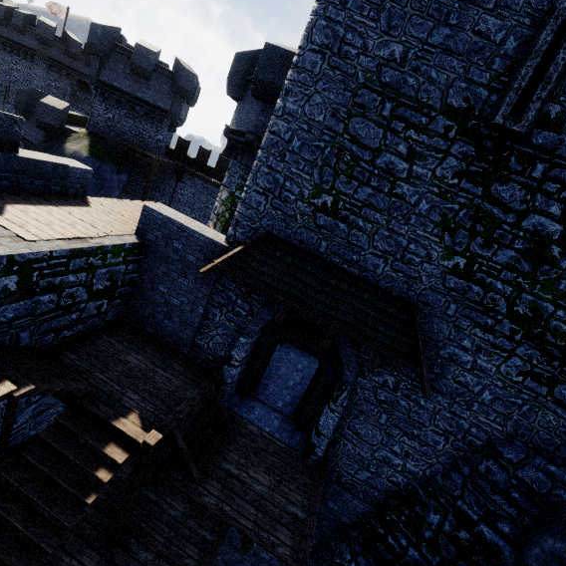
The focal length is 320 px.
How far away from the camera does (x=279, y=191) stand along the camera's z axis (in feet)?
27.7

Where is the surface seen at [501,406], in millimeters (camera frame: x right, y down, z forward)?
(5380, 3013, 7963)

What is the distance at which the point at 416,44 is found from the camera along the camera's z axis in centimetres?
696

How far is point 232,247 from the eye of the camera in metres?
9.16

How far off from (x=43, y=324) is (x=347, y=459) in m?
8.82

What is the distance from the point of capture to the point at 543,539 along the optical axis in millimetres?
6863

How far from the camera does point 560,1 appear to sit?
6.09 metres

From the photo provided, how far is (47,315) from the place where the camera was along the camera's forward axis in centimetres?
764

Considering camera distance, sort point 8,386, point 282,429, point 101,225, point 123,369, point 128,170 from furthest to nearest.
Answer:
point 128,170 > point 282,429 > point 101,225 > point 123,369 > point 8,386

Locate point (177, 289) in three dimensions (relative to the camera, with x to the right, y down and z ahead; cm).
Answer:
(-323, 18, 979)

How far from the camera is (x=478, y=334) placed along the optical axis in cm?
779

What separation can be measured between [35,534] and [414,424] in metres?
8.37

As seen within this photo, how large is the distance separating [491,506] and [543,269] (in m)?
5.79

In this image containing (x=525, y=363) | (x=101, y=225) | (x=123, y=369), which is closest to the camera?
(x=525, y=363)

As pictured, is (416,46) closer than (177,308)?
Yes

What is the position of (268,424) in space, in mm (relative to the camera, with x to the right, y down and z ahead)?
(-458, 4446, 10198)

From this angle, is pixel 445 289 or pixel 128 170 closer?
pixel 445 289

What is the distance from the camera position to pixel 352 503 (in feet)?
31.2

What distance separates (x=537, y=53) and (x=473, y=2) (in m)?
1.72

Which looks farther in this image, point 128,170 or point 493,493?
point 128,170

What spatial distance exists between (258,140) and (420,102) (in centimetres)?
717

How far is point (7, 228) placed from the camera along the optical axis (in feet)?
22.7

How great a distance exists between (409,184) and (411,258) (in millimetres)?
1780
